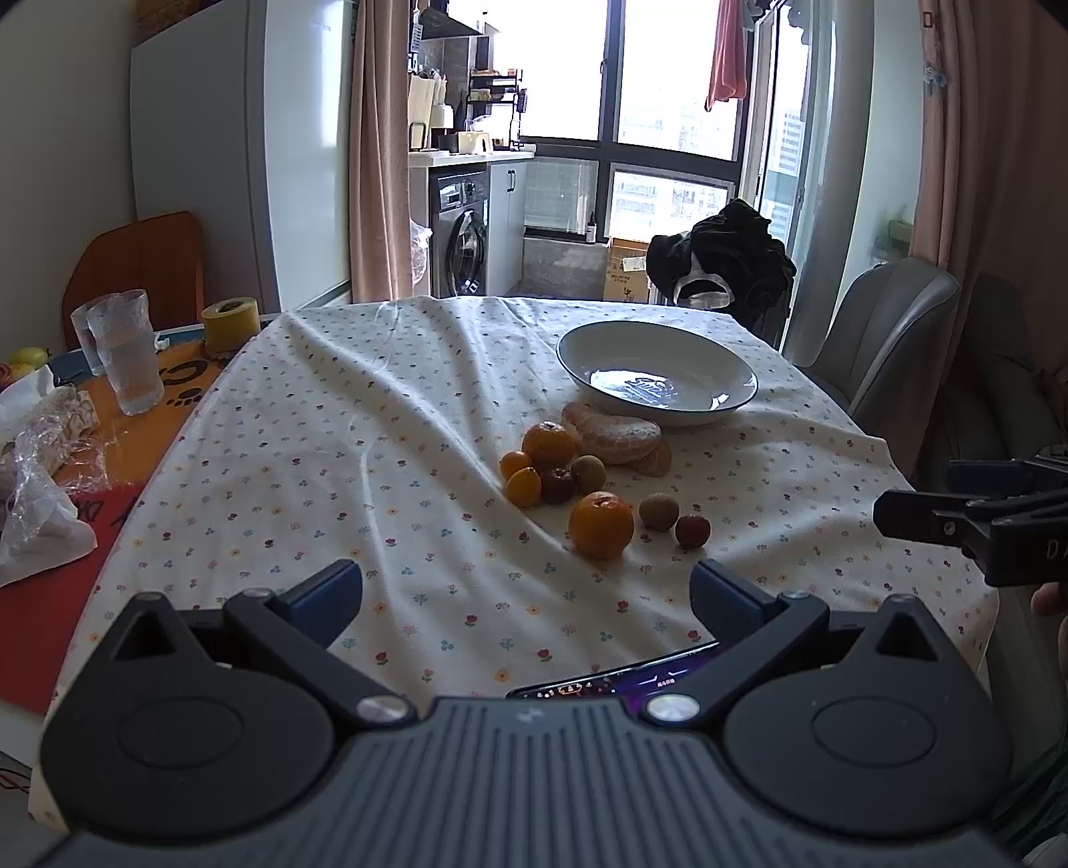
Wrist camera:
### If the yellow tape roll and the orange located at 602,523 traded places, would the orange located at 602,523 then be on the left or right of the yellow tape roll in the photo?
left

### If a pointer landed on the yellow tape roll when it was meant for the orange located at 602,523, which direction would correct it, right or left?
right

